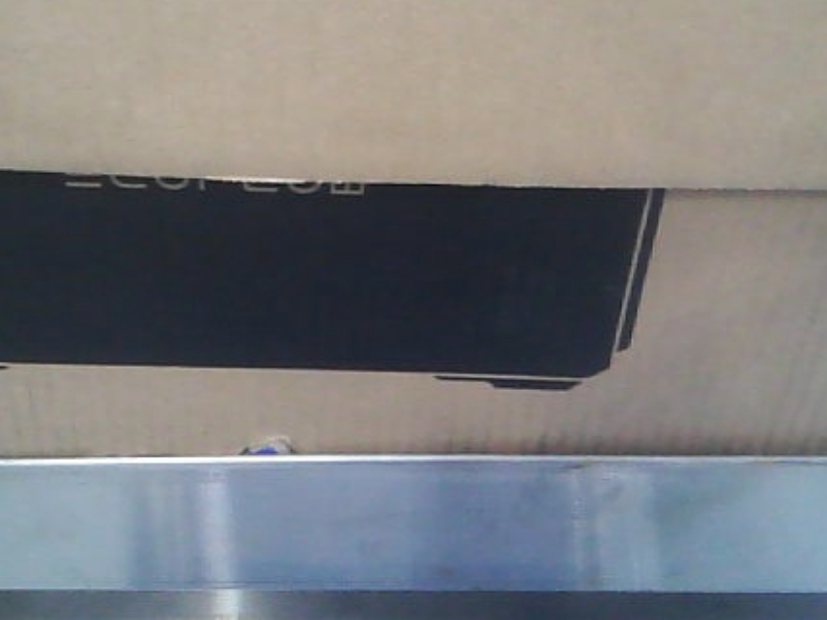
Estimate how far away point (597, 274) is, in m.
0.283
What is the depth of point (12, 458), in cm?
31.9
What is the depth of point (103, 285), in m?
0.284
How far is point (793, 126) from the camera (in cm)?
24.9
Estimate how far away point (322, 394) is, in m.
0.306
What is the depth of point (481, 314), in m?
0.291
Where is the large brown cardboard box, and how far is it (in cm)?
(173, 111), 24.0 cm
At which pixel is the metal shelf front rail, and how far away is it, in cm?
(126, 541), 33.7 cm
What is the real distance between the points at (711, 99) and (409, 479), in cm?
15.8
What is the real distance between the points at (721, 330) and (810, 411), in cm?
4.8
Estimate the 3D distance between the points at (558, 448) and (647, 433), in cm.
3.0
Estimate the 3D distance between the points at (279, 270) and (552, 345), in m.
0.088
